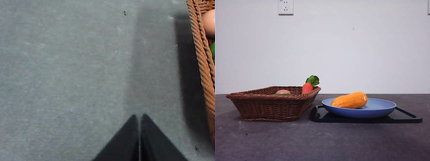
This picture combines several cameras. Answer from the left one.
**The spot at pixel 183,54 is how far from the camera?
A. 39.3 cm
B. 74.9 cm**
A. 39.3 cm

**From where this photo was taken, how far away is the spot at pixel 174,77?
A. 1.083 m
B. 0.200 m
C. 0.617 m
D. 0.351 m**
D. 0.351 m

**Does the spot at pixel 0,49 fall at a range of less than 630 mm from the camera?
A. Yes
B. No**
A. Yes

